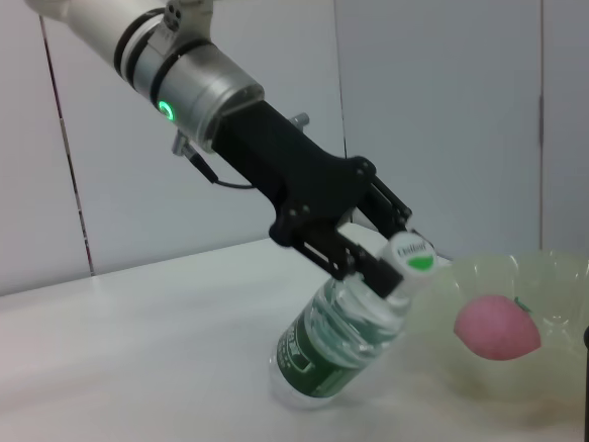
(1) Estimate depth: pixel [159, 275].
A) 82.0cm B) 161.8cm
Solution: A
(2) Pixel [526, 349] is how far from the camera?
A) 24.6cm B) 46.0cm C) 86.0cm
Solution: B
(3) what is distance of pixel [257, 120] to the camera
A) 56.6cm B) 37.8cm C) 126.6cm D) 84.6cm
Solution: B
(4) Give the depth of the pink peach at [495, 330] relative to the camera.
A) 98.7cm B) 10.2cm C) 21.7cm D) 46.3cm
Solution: D
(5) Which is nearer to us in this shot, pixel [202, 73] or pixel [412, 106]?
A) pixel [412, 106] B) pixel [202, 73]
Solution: B
